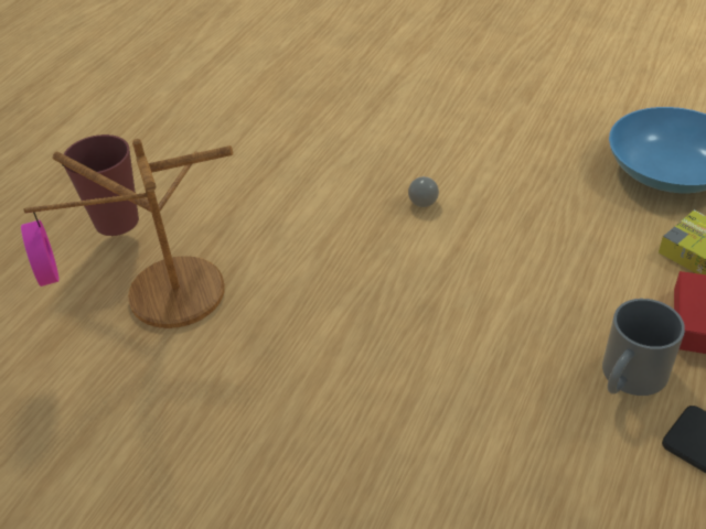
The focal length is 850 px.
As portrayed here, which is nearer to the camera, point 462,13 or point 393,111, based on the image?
point 393,111

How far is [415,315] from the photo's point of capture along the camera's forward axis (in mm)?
1046

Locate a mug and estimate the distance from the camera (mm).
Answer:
[639, 359], 905 mm

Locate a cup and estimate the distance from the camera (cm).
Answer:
[97,160], 112.0 cm

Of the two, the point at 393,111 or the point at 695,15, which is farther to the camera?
the point at 695,15

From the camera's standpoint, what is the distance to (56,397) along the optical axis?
98.0 centimetres

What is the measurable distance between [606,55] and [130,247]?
86.4 centimetres

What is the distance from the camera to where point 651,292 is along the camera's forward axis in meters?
1.06

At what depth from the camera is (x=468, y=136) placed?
1.31 metres

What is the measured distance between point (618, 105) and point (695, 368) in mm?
537

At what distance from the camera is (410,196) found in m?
1.18

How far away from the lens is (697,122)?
125.3cm

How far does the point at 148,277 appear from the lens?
1.10 m

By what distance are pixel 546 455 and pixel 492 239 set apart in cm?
33.9

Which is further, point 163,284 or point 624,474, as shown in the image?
point 163,284

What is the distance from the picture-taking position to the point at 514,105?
4.485 feet

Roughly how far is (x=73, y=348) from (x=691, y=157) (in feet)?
2.93

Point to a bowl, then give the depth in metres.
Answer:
(662, 148), 1.259 metres

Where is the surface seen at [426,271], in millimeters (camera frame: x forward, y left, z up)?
(1101, -95, -9)

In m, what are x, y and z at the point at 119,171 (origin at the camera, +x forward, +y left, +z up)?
(1.061, 0.290, 0.116)
